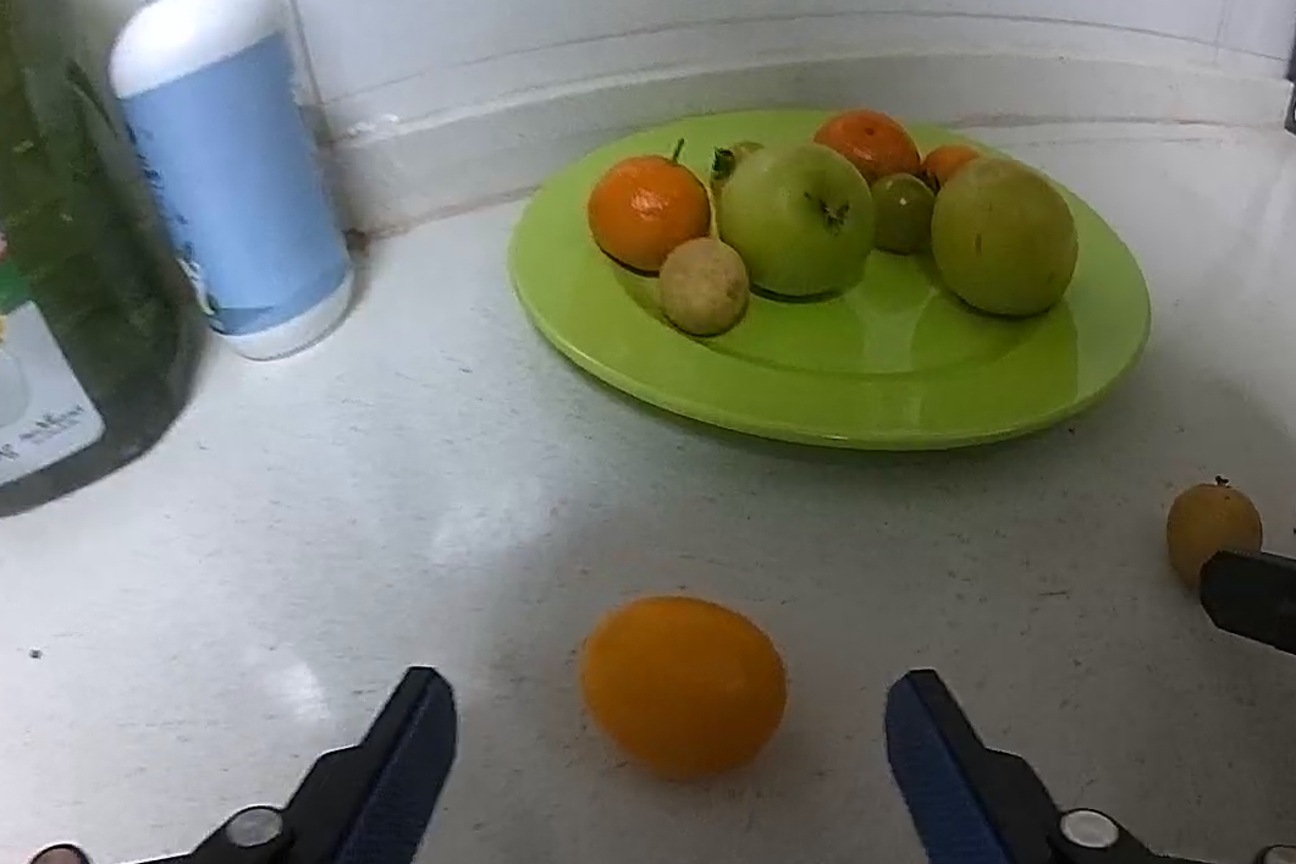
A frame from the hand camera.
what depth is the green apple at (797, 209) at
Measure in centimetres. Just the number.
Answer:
20.6
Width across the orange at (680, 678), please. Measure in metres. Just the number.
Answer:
0.036
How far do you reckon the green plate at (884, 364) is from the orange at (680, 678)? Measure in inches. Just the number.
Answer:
5.0
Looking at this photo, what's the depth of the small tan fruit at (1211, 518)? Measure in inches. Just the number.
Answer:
5.8
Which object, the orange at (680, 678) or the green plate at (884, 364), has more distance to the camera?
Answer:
green plate
